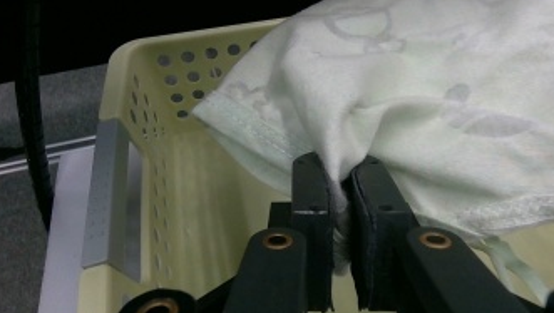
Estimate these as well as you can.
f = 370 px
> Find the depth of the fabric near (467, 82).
The z-distance from the camera to the fabric near (467, 82) is 4.0 inches.
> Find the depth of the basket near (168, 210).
The z-distance from the camera to the basket near (168, 210) is 9.1 inches.
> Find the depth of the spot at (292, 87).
The z-distance from the camera to the spot at (292, 87) is 4.1 inches.
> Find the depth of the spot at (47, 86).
The z-distance from the camera to the spot at (47, 86) is 55.6 inches.
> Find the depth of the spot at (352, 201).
The z-distance from the camera to the spot at (352, 201) is 3.5 inches.
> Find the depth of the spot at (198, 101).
The z-distance from the camera to the spot at (198, 101) is 10.5 inches.
